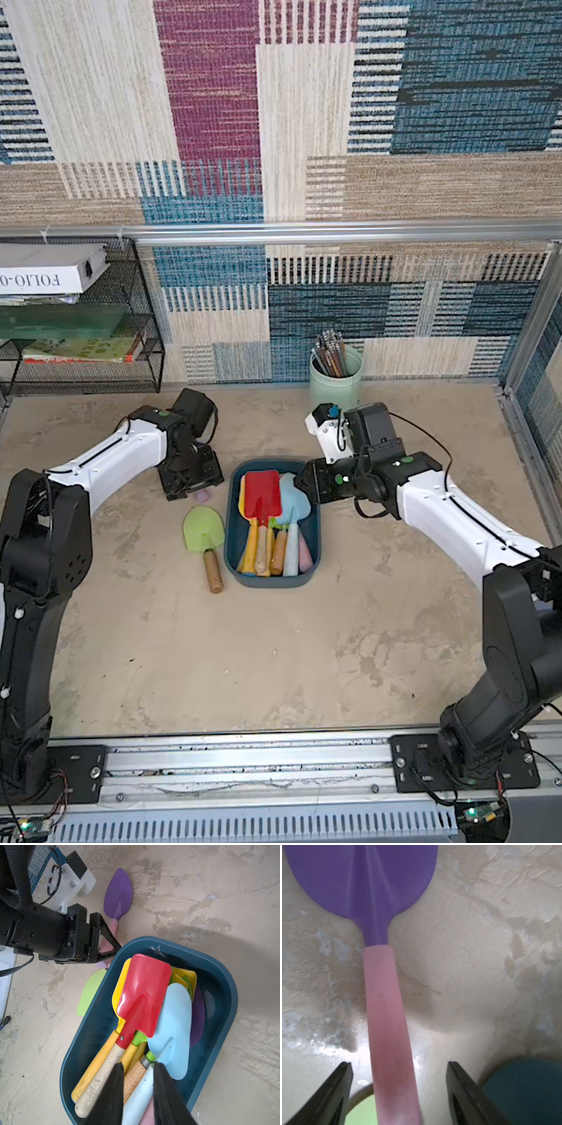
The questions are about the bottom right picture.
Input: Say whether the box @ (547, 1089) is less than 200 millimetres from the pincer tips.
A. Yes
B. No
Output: A
